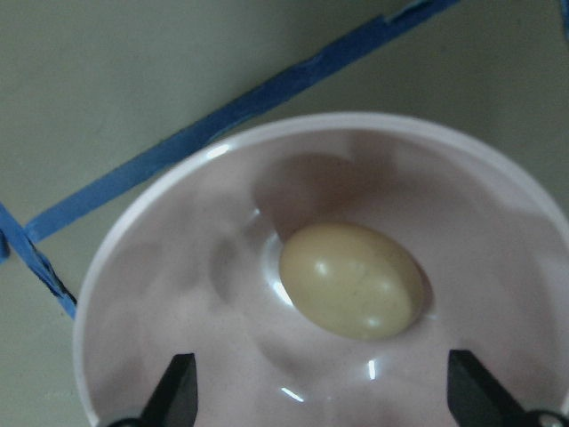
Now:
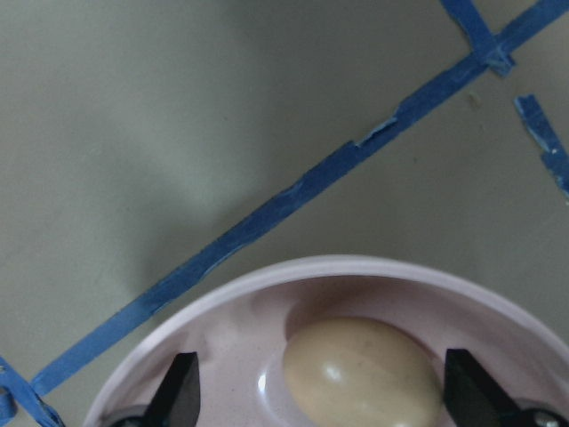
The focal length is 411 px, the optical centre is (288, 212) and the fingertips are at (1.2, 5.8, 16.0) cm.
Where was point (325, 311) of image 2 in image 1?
[321, 214]
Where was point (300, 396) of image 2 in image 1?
[290, 290]
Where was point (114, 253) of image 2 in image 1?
[118, 104]
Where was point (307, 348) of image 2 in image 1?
[300, 248]
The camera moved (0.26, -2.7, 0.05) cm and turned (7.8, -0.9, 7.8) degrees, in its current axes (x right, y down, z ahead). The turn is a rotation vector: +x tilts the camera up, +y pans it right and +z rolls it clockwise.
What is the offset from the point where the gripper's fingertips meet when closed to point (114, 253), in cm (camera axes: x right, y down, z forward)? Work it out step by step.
Match in image 1: (118, 104)
Lens distortion: small
Without the rotation = (118, 104) rotated by (-7.8, 0.9, -7.8) degrees = (120, 185)
Disparity in y = 185 − 253 = -68 px
Pixels from centre = 185 − 212 = -27 px
Depth = (focal length × move down − pixels from centre × move ahead) ÷ disparity = (411 × (-2.7) − (-27) × 0.05) ÷ (-68) = (-1109.7 − (-1.35)) ÷ (-68) = -1108.35 ÷ (-68) = 16.3 cm
Right of the camera = (x − centre x) × depth ÷ focal length = (114 − 288) × 16.3 ÷ 411 = -6.9 cm
Down from the camera = (y − centre y) × depth ÷ focal length = (253 − 212) × 16.3 ÷ 411 = 1.6 cm
From the fingertips = (right, down, depth) − fingertips = (-6.9, 1.6, 16.3) − (1.2, 5.8, 16.0) = (-8.1, -4.2, 0.3) cm
Is that point where the fingertips would close? no
